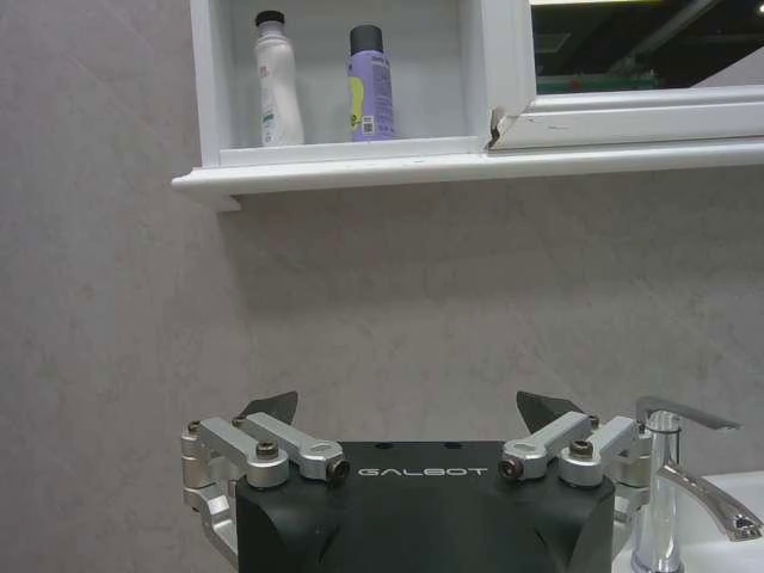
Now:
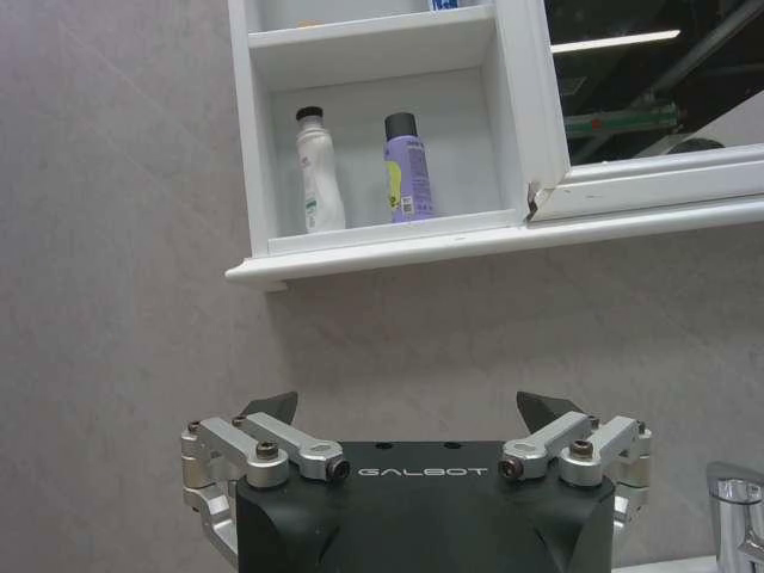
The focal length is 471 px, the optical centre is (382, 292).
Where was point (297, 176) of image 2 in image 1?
[255, 86]
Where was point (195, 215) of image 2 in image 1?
[144, 125]
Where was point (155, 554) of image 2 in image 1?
[99, 470]
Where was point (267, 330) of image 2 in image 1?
[219, 251]
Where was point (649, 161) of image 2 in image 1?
[615, 96]
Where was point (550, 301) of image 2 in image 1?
[508, 238]
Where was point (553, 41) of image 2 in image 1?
out of view
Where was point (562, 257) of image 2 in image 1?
[523, 194]
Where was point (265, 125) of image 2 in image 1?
[221, 28]
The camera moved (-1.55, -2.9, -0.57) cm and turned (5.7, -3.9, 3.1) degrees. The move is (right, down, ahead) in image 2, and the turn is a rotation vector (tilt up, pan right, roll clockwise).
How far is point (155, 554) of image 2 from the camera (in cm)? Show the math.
Match in image 1: (99, 470)
Lens distortion: small
With the camera's turn undone = (99, 470) rotated by (-5.7, 3.9, -3.1) degrees = (141, 532)
Disparity in y = 532 - 554 = -22 px
Pixels from centre = 532 - 292 = 240 px
Depth = (focal length · move down - pixels from centre · move ahead) / disparity = (471 · (-2.9) - 240 · (-0.57)) / (-22) = (-1365.9 - (-136.8)) / (-22) = -1229.1 / (-22) = 55.9 cm
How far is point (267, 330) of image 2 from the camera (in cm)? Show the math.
Match in image 1: (219, 251)
Lens distortion: small
With the camera's turn undone = (219, 251) rotated by (-5.7, 3.9, -3.1) degrees = (254, 306)
Disparity in y = 306 - 330 = -24 px
Pixels from centre = 306 - 292 = 14 px
Depth = (focal length · move down - pixels from centre · move ahead) / disparity = (471 · (-2.9) - 14 · (-0.57)) / (-24) = (-1365.9 - (-7.98)) / (-24) = -1357.92 / (-24) = 56.6 cm
